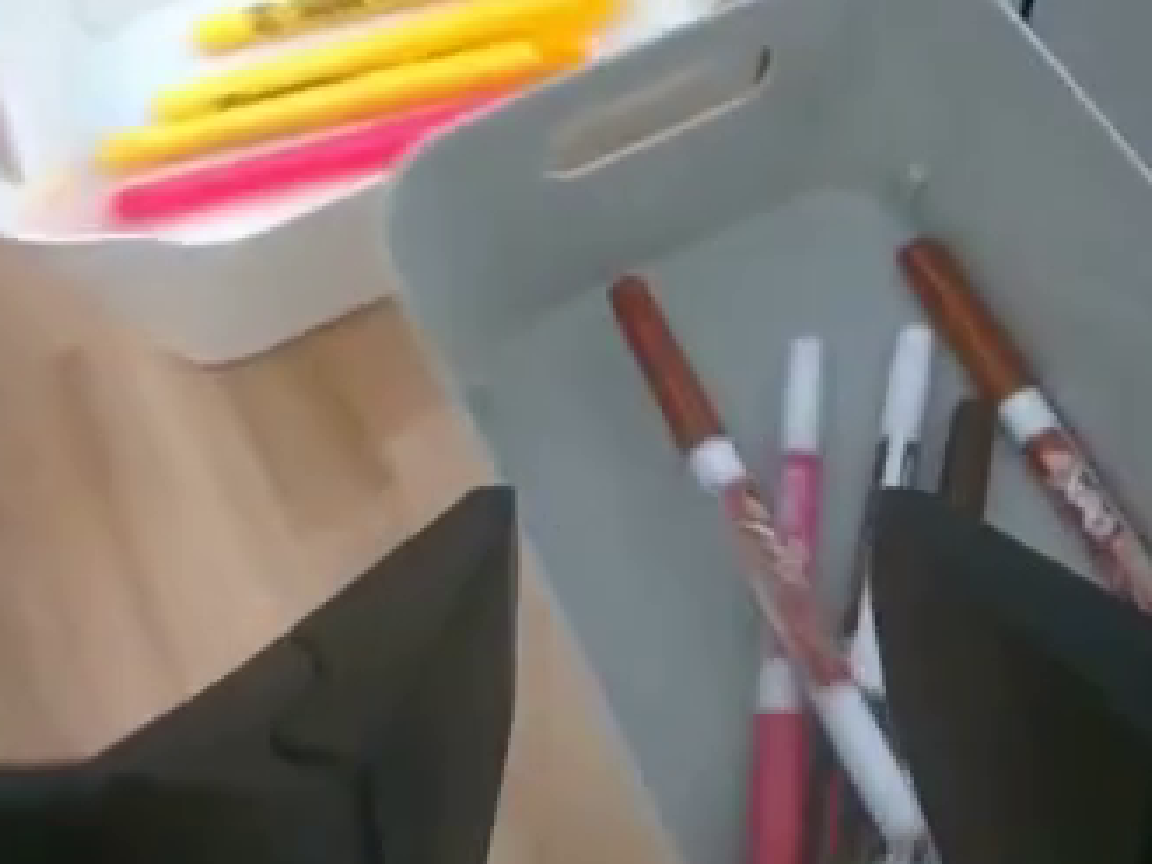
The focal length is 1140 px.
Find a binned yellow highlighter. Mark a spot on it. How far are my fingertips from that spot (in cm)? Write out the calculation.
Where the fingertips would meet: pixel (707, 536), depth ≈ 10.9 cm
Binned yellow highlighter: pixel (299, 106), depth ≈ 31.5 cm
Forward = object depth − fingertip depth = 31.5 − 10.9 = 20.6 cm
Right of the fingertips ≈ -9.3 cm
Down from the fingertips ≈ -8.4 cm
Total distance = √(forward² + right² + down²) = √(20.6² + (-9.3)² + (-8.4)²) = 24.1 cm
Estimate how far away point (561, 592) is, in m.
0.265
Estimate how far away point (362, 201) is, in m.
0.255
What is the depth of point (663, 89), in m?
0.249
